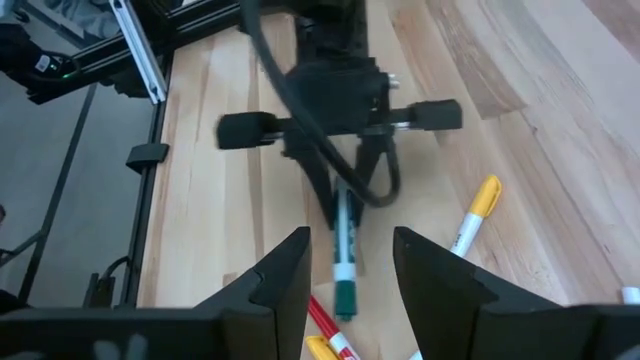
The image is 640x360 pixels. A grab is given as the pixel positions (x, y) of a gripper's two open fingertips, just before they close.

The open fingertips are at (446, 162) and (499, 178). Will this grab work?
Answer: No

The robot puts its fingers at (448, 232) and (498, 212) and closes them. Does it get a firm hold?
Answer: No

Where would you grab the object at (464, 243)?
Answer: [[456, 204], [502, 225]]

